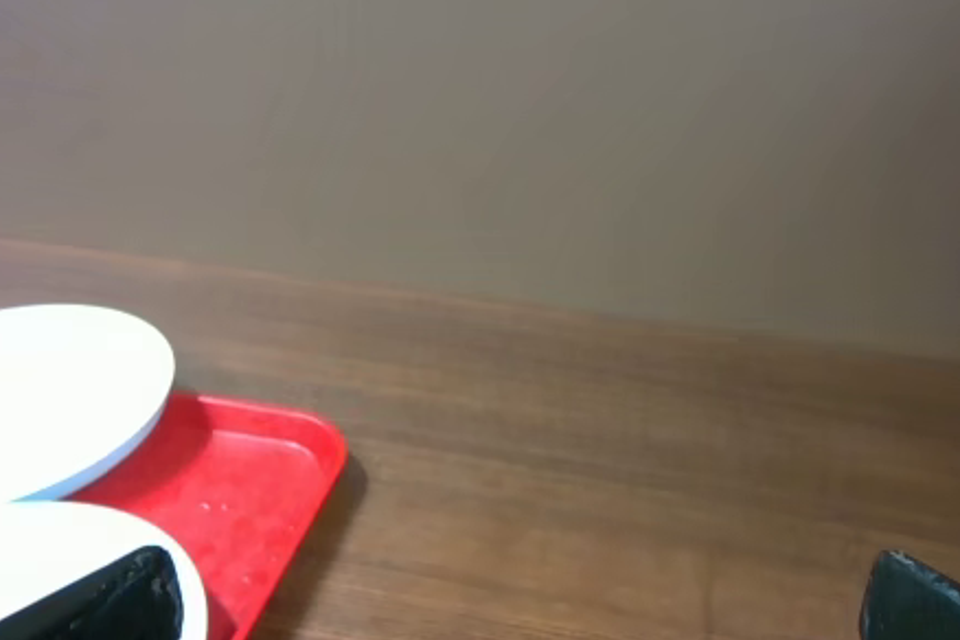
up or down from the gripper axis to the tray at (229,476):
Down.
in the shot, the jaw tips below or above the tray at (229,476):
Below.
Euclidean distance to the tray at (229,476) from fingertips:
333 mm.
